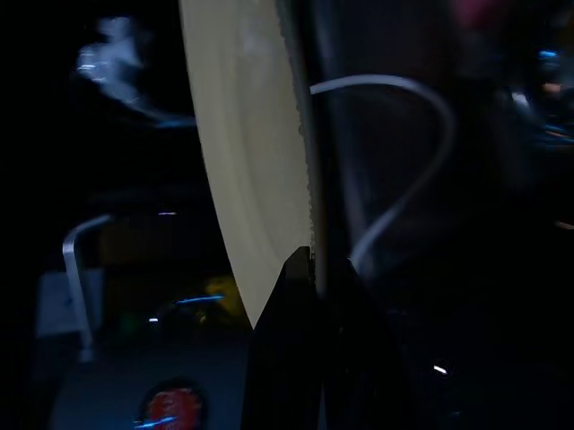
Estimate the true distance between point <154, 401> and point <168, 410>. About 13 mm
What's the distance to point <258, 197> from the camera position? About 193 mm
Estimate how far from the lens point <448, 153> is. About 417 mm
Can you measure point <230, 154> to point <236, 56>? About 52 mm
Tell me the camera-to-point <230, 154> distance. About 204 mm
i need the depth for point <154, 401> About 272 mm
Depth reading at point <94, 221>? About 313 mm
